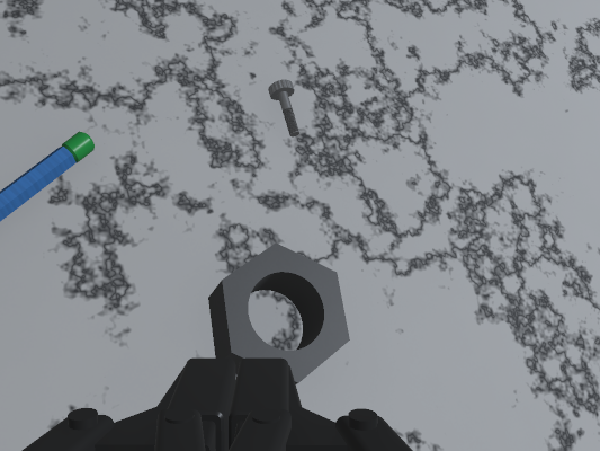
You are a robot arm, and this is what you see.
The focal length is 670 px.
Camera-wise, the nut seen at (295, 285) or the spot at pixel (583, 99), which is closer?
the nut seen at (295, 285)
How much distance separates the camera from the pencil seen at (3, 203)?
20.2 cm
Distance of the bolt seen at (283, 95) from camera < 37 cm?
yes
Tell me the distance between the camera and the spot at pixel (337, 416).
22.0 cm
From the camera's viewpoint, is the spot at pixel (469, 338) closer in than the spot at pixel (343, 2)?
yes
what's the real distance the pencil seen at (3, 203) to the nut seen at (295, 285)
9.5 cm
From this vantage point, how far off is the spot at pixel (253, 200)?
23.9 cm
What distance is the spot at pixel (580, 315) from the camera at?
26.9 cm
